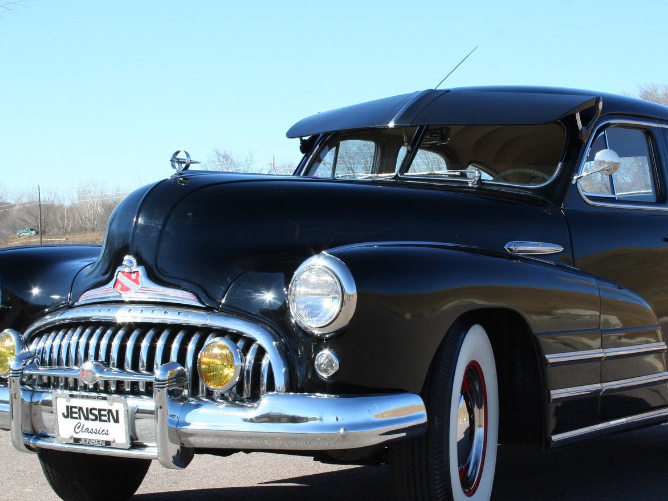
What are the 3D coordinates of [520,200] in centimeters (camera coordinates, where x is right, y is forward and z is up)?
(80, 401, 21)

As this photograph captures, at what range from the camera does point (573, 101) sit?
4.26 metres

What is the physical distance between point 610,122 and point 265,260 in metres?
2.09

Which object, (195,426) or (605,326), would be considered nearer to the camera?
(195,426)

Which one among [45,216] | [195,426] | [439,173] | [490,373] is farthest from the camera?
[45,216]

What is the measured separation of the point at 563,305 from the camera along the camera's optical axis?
364cm

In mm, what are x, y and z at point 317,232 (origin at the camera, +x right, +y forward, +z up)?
(-59, 3352, 63)

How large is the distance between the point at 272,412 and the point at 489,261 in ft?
3.41

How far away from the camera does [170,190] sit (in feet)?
11.7

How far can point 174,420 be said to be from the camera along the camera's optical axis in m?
2.95

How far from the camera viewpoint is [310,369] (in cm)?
291

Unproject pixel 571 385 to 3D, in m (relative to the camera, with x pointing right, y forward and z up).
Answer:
(0.93, 3.65, -0.53)

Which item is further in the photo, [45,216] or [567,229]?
[45,216]

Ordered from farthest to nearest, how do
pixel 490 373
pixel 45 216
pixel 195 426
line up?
pixel 45 216 → pixel 490 373 → pixel 195 426

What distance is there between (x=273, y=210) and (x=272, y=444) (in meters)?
0.94

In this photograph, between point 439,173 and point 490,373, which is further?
point 439,173

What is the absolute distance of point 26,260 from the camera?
394cm

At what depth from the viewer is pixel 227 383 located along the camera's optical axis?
117 inches

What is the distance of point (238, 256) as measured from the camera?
10.7ft

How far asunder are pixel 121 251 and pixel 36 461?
230 centimetres

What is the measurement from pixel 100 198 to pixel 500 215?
70.1 metres

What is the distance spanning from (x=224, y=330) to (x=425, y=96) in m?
2.07

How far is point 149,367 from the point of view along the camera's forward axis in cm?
312
